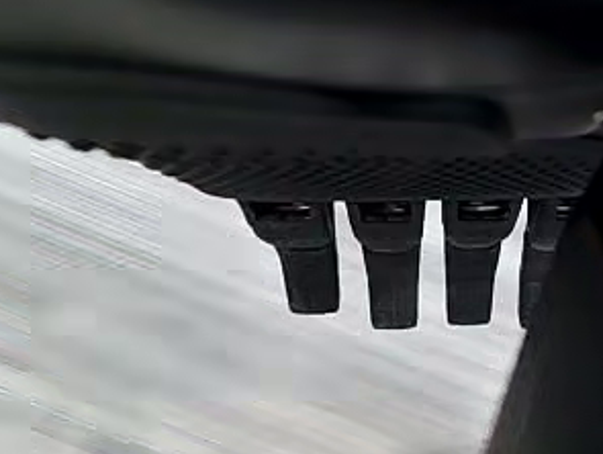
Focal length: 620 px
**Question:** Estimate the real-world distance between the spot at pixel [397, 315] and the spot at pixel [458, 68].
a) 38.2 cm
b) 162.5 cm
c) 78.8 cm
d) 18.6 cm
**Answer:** d) 18.6 cm

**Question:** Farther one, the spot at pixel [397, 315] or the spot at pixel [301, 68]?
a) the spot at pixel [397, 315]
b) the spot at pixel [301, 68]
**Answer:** a) the spot at pixel [397, 315]

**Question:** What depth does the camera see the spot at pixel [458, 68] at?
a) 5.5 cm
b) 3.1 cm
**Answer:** a) 5.5 cm

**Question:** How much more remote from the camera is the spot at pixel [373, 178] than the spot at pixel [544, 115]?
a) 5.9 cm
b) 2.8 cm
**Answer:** b) 2.8 cm

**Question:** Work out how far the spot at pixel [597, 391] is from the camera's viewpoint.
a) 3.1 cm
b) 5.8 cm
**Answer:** b) 5.8 cm

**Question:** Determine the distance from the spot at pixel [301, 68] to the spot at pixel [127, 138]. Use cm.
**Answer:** 2.4 cm

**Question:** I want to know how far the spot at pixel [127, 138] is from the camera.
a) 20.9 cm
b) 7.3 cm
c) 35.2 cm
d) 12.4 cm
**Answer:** b) 7.3 cm

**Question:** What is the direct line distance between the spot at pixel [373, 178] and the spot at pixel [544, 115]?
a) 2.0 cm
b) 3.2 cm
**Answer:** b) 3.2 cm

